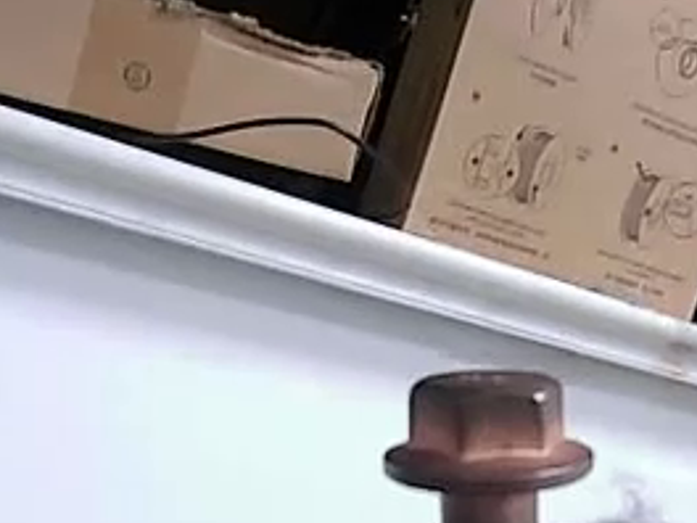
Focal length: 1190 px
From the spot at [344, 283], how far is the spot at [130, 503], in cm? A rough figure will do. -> The straight-line distance between the spot at [344, 283] and the spot at [130, 503] is 13 cm.
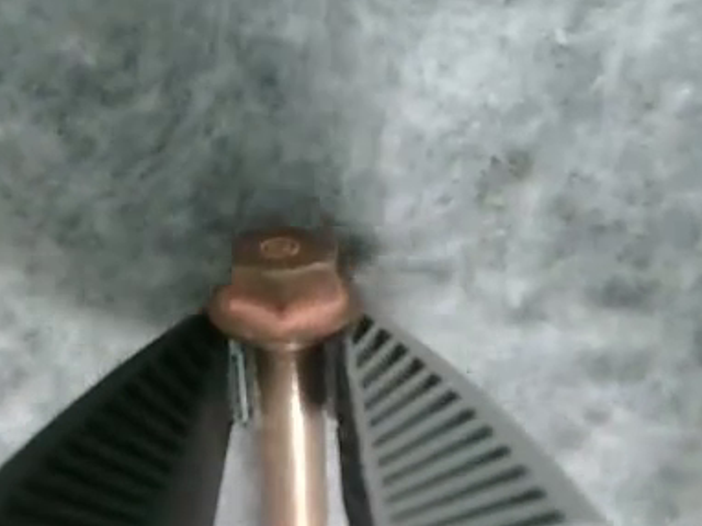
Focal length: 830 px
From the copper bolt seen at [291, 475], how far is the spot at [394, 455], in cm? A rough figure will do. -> The straight-line distance between the copper bolt seen at [291, 475] and the spot at [394, 455] is 3 cm.
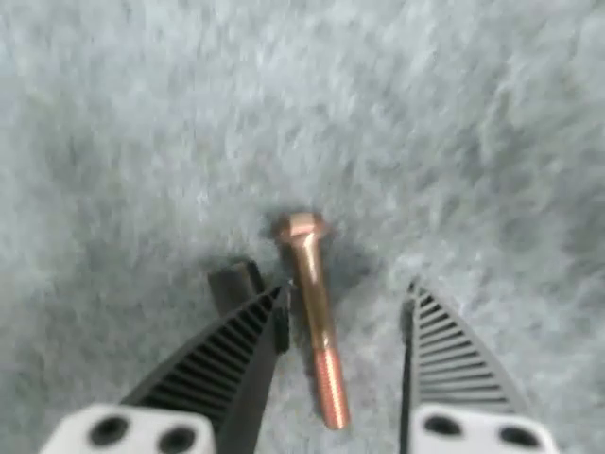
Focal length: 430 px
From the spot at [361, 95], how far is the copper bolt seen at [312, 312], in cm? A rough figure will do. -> The straight-line distance between the spot at [361, 95] and the copper bolt seen at [312, 312] is 8 cm.
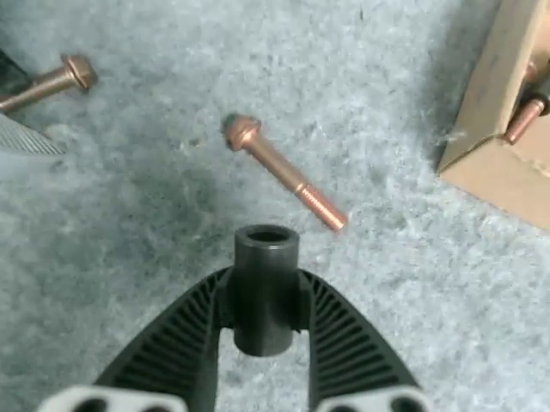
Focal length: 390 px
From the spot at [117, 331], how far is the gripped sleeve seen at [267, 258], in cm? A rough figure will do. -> The straight-line distance between the spot at [117, 331] and the gripped sleeve seen at [267, 258] is 9 cm.
